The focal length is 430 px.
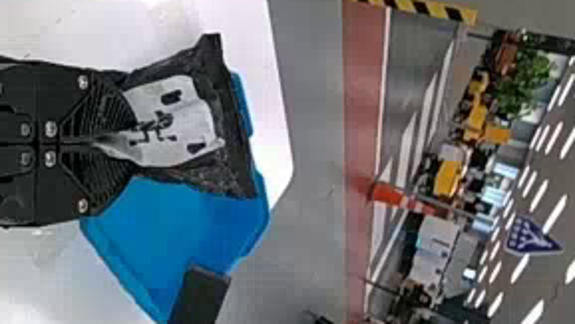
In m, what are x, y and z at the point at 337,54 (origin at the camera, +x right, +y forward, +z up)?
(0.341, 2.963, 0.745)

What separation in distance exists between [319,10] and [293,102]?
0.56m

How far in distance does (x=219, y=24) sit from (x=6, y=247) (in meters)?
0.34

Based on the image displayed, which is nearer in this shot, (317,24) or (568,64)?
(317,24)

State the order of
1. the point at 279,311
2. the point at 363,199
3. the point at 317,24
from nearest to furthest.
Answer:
the point at 317,24 → the point at 279,311 → the point at 363,199

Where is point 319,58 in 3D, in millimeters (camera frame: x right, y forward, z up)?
(200, 2726, 660)

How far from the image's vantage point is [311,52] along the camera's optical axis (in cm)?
260.7

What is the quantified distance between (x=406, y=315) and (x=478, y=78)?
5.72 metres

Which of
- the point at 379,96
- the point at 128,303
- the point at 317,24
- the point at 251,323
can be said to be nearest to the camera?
the point at 128,303

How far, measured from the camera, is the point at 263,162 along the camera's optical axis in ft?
2.56

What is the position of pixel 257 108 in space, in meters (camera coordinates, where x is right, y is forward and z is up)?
(-0.049, 0.698, 0.088)

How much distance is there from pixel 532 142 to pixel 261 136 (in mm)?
11251

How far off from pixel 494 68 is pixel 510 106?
101.0cm

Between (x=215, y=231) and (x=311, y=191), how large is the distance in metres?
2.84

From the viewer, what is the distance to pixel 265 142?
0.76 metres

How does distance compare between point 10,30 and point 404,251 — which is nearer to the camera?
point 10,30

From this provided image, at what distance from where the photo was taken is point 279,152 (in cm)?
82.3

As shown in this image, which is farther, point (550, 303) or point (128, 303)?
point (550, 303)

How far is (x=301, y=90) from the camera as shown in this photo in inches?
105.18

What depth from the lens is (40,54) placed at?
353 millimetres

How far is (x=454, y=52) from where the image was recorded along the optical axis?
730.2cm

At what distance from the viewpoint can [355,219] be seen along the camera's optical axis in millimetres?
5046

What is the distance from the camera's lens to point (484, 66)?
407.64 inches
